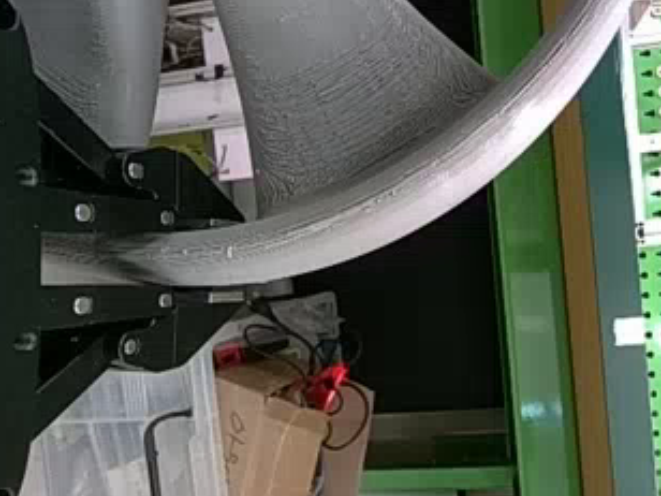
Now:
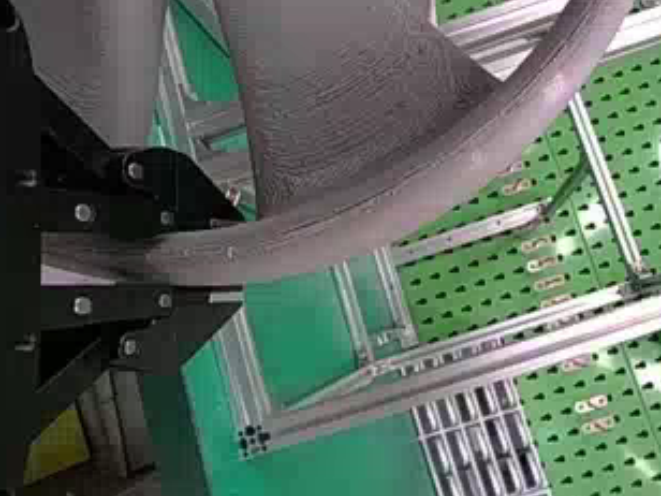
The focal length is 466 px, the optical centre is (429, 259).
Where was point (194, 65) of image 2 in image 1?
out of view
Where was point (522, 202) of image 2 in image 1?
out of view
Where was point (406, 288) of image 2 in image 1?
hidden
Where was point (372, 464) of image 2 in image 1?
hidden
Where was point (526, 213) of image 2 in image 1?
out of view
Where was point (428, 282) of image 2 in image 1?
hidden
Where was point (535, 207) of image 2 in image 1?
out of view
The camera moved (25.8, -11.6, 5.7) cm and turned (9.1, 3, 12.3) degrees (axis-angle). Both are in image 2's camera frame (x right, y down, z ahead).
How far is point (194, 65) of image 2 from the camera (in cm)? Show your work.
In image 1: out of view, so can't triangulate
Estimated depth ≈ 43.5 cm
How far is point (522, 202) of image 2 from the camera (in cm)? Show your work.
In image 1: out of view, so can't triangulate
Estimated depth ≈ 115.8 cm
